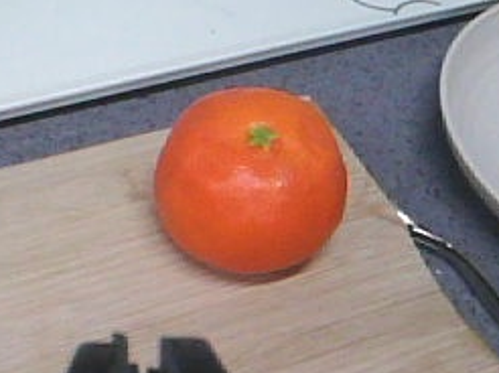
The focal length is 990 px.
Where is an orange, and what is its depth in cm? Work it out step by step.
Position in the image: (250, 177)
Edge pixels: (155, 180), (345, 180)
Size in pixels = 345 - 155 = 190 px
Actual size ≈ 6.9 cm
Depth = focal length · actual size / size in pixels = 990 · 6.9 / 190 = 36.0 cm
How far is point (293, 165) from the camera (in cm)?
34.8
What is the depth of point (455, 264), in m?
0.399
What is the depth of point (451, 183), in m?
0.430
